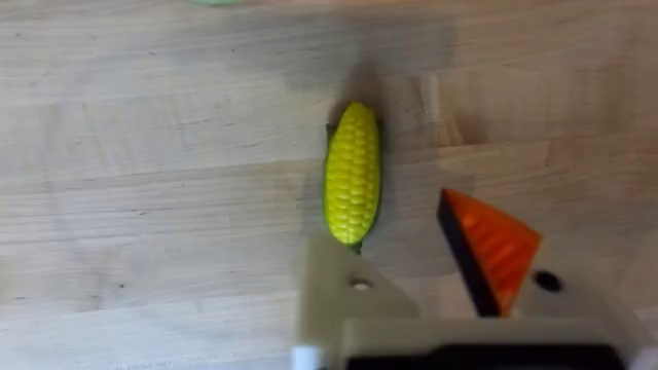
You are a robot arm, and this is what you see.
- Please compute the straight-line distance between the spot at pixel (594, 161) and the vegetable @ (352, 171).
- about 0.171 m
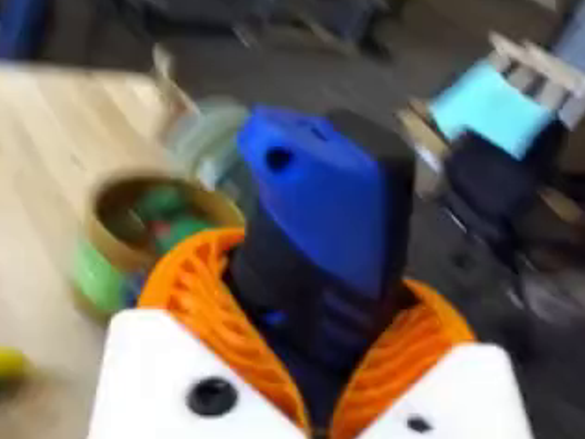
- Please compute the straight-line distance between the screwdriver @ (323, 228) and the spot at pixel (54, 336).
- about 0.420 m
